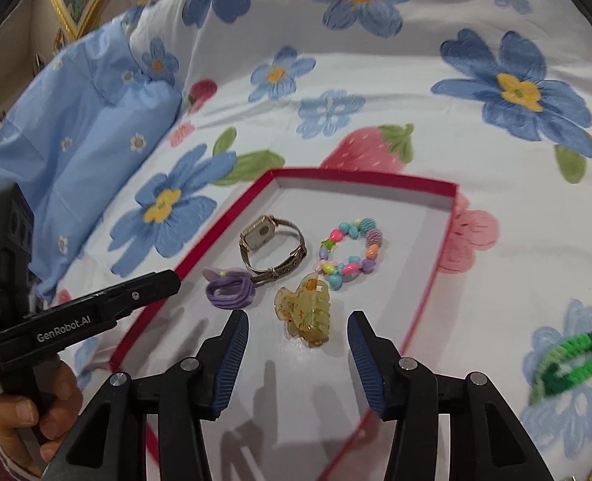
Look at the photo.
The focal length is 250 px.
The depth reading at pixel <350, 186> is 23.5 cm.
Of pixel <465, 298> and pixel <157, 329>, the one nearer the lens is pixel <465, 298>.
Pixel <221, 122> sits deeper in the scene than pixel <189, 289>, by 22.0 cm.
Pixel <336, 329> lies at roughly 15.8 cm from the camera.
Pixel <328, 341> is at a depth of 15.4 cm.
